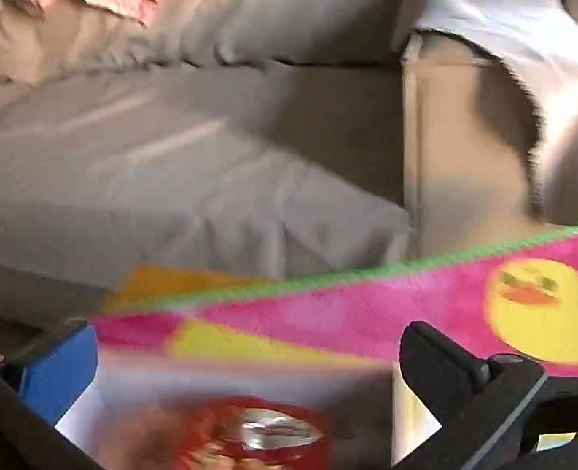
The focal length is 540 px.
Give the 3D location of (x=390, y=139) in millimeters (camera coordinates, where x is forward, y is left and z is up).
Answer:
(851, -163, 151)

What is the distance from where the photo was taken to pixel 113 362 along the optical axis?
1.068ft

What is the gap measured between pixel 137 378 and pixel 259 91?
2.673 feet

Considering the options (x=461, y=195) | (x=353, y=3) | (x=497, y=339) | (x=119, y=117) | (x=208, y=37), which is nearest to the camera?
(x=497, y=339)

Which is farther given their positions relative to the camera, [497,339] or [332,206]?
[332,206]

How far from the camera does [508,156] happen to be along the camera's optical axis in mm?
614

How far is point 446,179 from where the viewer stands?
25.83 inches

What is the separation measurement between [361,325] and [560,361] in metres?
0.155

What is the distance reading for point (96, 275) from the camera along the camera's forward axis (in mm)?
884

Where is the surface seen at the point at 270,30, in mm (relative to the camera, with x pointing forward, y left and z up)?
(1203, 40, 473)

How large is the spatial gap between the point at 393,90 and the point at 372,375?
0.821 meters

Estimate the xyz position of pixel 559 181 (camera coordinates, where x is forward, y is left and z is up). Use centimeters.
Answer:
(60.4, -33.0, 6.0)

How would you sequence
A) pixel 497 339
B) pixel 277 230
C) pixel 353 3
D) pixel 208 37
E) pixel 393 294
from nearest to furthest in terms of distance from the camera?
pixel 497 339 → pixel 393 294 → pixel 277 230 → pixel 353 3 → pixel 208 37

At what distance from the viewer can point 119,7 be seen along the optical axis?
4.134ft

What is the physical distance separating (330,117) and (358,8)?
1.188ft

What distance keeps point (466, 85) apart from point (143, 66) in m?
0.947

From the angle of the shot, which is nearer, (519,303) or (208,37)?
(519,303)

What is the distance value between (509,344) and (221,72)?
0.964 meters

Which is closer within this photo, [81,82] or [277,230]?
[277,230]

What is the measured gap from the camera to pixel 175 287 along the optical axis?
18.89 inches

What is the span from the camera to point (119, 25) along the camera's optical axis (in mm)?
1290

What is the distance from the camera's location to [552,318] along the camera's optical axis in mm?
391

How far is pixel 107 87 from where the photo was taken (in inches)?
46.72
